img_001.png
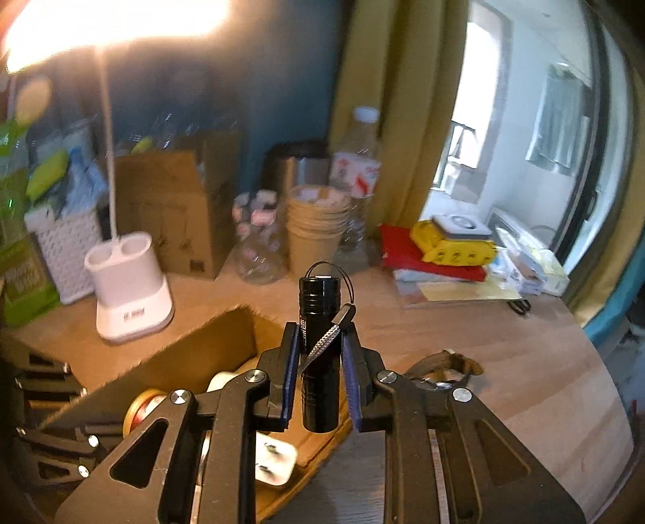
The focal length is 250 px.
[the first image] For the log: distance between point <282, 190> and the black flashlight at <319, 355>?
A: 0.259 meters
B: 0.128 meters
A
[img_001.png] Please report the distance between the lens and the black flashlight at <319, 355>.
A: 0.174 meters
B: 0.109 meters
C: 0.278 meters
B
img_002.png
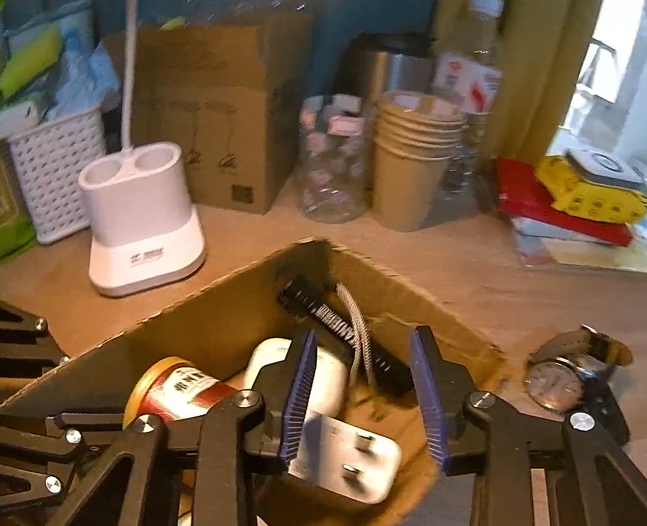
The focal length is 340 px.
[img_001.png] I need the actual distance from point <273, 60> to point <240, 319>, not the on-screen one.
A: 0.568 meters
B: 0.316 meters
B
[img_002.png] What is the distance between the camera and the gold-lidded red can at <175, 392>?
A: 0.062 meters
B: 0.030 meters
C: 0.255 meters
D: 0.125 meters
D
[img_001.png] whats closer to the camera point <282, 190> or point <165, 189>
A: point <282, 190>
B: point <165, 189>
B
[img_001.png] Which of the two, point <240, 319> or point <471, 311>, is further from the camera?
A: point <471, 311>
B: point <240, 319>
A
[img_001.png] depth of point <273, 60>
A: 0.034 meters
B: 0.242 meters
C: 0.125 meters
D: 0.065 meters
B
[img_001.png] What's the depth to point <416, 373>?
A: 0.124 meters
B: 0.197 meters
B
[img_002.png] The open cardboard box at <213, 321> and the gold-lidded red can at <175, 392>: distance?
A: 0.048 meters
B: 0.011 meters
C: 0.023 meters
A
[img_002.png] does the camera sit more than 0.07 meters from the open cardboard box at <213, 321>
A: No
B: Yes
B
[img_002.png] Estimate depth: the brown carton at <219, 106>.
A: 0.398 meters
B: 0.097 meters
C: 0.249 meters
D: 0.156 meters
C
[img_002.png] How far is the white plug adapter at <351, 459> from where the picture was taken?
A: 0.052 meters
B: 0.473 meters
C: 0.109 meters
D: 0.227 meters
C
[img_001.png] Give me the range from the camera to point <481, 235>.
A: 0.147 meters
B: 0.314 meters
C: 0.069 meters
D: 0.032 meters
B
